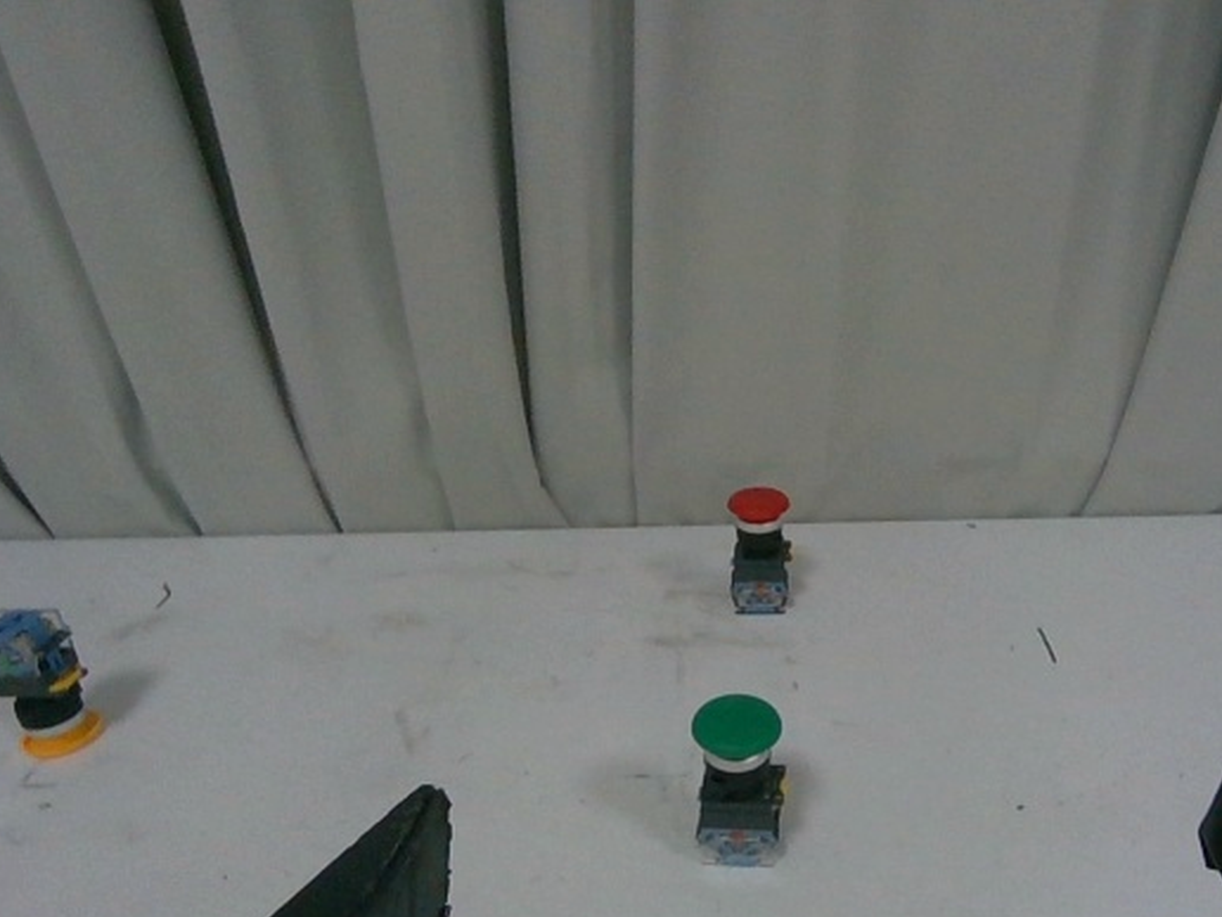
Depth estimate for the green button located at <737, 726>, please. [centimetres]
It's 39.7 cm away.

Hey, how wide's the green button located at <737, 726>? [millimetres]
Maybe 37 mm.

